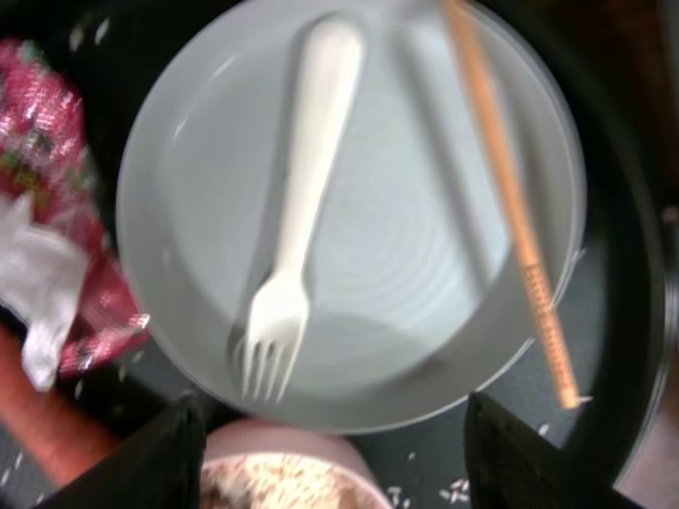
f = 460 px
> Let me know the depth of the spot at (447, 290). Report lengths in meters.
about 0.216 m
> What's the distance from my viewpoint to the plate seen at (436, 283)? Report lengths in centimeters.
about 21.4 cm
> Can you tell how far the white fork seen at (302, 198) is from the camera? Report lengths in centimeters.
about 19.6 cm
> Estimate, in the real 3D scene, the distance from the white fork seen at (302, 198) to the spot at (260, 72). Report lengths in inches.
about 2.1 in
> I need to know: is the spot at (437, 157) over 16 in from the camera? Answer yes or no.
no
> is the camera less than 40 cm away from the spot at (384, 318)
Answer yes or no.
yes
